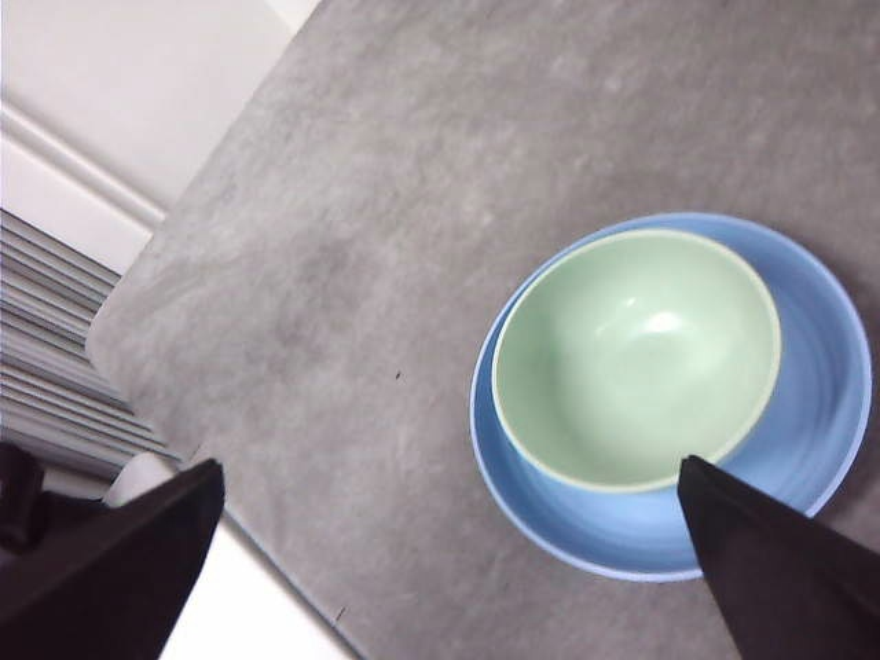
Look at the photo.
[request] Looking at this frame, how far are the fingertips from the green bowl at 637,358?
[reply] 247 millimeters
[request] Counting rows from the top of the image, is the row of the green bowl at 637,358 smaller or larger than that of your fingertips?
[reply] Smaller
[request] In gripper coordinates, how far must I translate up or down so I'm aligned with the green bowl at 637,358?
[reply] Down 69 millimeters
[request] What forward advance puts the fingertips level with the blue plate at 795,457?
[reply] 141 millimeters
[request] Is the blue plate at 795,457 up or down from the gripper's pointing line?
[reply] Down
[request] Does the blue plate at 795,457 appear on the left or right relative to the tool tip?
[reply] Right
